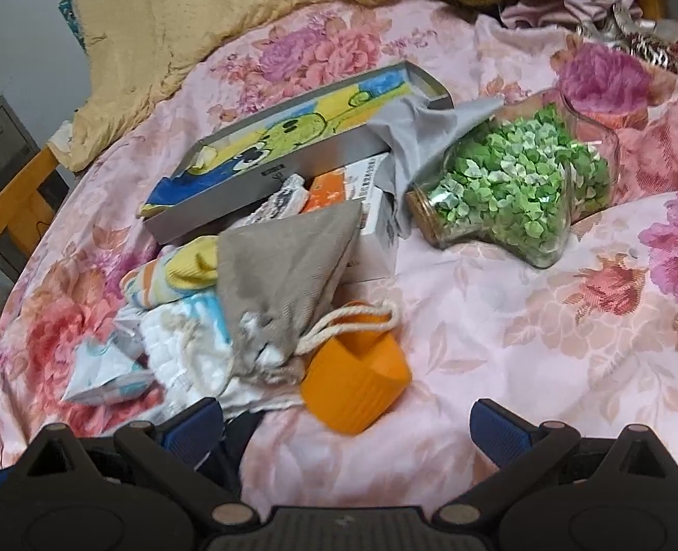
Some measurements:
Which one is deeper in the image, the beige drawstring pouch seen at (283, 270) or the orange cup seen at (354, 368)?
the beige drawstring pouch
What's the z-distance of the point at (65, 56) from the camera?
99.3 centimeters
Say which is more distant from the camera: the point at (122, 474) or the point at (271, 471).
the point at (271, 471)
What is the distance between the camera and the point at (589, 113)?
31.2 centimeters
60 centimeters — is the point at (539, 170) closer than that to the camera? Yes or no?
yes
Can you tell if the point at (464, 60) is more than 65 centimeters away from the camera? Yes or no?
no
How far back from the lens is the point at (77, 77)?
106.1 centimeters
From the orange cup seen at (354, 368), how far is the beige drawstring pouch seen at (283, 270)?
8.5 centimeters
